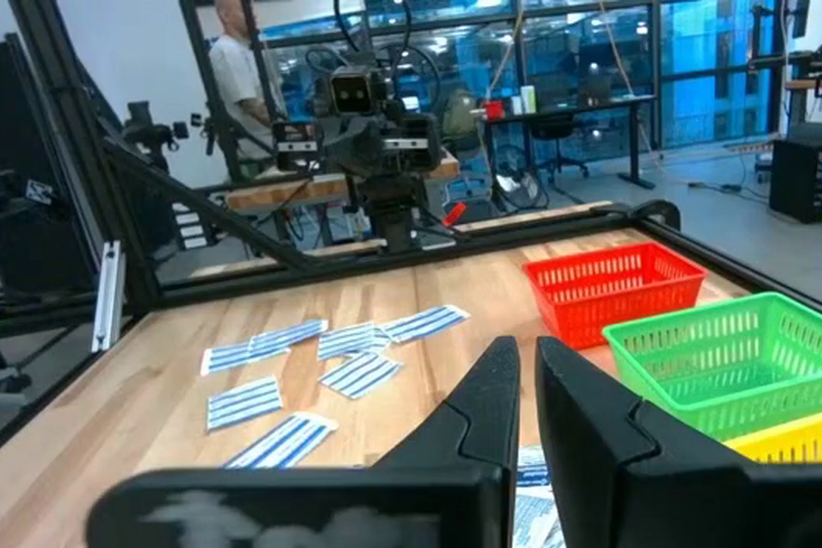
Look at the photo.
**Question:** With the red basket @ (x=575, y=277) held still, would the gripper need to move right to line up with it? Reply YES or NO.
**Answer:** YES.

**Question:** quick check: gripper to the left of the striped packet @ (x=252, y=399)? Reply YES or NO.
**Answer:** NO.

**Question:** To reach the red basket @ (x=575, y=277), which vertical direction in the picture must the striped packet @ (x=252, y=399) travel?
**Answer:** Up.

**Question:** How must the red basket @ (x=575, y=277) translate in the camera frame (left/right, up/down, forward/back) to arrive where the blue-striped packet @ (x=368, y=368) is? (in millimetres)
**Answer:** 210 mm to the left / 87 mm down / 59 mm back.

